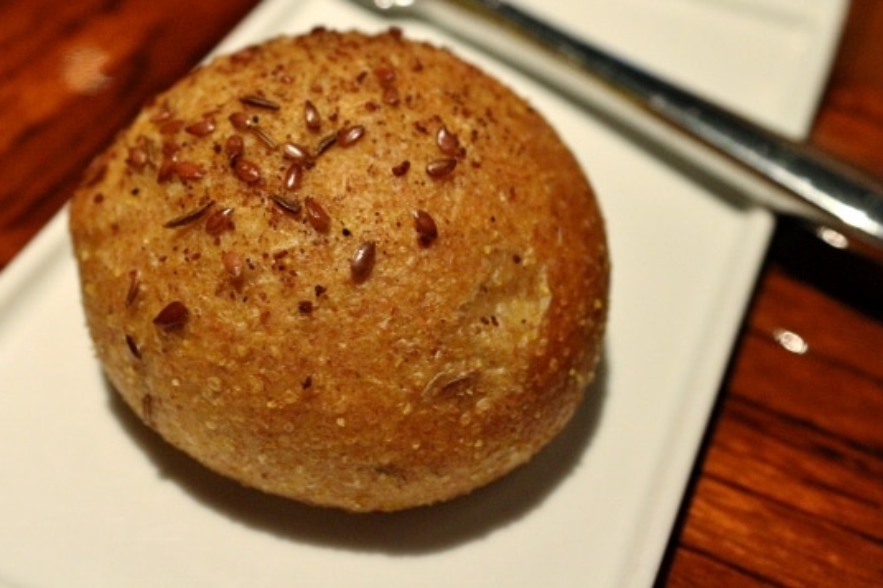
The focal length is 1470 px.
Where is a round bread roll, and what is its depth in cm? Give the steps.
Position in the image: (346, 272)
Endpoints: (70, 208), (603, 331)
Apparent size = sqrt((603 - 70)**2 + (331 - 208)**2) = 547 px
True size ~ 7.3 cm
Distance = focal length * true size / apparent size = 1470 * 7.3 / 547 = 19.6 cm
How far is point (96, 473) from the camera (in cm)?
20.8
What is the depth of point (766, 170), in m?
0.24
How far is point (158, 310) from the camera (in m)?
0.19
